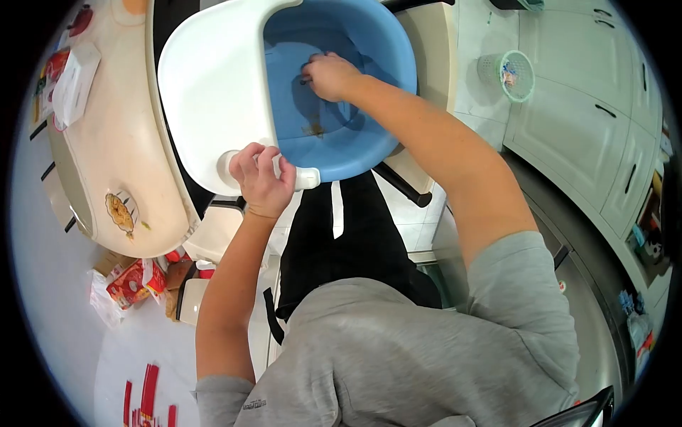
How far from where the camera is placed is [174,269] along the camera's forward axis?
1140 mm

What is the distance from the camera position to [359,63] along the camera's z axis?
1.283 feet

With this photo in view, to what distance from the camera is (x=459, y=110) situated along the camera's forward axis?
0.978 meters

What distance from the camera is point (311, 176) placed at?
37.5cm

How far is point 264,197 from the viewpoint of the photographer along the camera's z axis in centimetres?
33.1

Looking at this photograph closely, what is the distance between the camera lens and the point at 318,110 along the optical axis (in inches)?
17.71

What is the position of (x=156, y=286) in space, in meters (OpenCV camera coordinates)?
(-1.196, 0.484, 0.923)

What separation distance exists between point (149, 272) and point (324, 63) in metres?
1.408

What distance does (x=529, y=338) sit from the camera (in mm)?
100

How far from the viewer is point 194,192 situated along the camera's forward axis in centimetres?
41.8

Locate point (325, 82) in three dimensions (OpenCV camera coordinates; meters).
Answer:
(-0.032, -0.202, 0.304)

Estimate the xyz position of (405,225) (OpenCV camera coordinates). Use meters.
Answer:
(0.418, 0.105, 1.480)

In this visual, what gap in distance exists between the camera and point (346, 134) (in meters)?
0.468

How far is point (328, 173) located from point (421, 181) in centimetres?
17.7

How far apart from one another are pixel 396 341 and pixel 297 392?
118 millimetres
